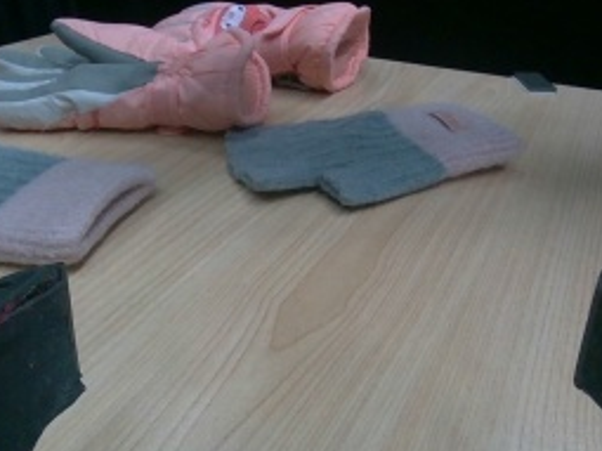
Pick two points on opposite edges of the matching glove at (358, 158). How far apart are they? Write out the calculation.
True size ≈ 15.8 cm
Edges: (237, 177), (513, 136)
Apparent size = sqrt((513 - 237)^2 + (177 - 136)^2) = 279 px
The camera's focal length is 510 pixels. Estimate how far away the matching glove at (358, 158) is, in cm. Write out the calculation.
Distance = focal length * true size / apparent size = 510 * 15.8 / 279 = 28.9 cm
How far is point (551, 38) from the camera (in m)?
0.661
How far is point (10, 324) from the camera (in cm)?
7.3
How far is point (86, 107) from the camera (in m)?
0.323
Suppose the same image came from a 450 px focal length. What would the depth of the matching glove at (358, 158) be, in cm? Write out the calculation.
Distance = focal length * true size / apparent size = 450 * 15.8 / 279 = 25.5 cm
